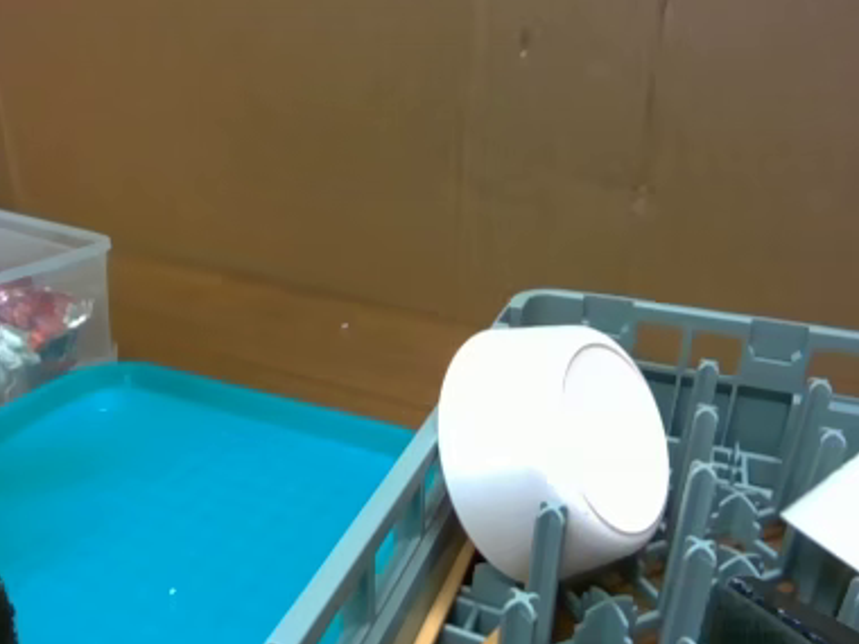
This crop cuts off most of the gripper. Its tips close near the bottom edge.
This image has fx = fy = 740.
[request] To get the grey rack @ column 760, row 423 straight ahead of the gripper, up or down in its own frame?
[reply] Go down.
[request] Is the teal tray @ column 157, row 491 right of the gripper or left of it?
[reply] Should be left.
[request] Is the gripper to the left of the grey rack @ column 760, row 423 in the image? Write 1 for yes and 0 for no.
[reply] 1
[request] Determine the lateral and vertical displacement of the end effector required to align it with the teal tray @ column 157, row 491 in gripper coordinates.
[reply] You'd move 12.2 cm to the left and 18.9 cm down.
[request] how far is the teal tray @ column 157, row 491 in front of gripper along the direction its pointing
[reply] 28.7 cm along the approach axis.
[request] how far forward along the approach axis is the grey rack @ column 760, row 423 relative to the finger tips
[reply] Around 31.0 cm to go.
